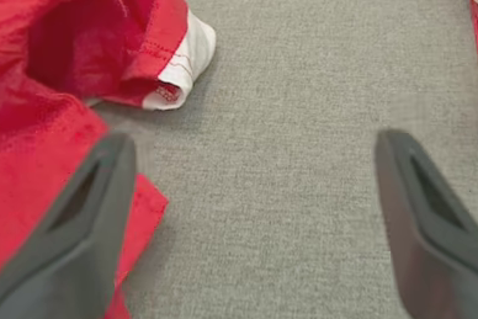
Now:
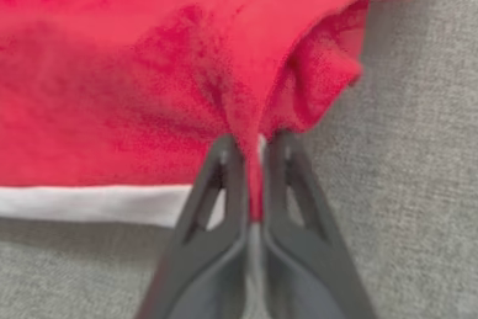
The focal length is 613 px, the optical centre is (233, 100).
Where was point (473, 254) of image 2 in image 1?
out of view
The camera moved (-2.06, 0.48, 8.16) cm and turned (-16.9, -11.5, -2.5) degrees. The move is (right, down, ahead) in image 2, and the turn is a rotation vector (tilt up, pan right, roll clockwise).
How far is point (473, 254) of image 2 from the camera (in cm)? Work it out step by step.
In image 1: out of view, so can't triangulate
Depth ≈ 13.4 cm
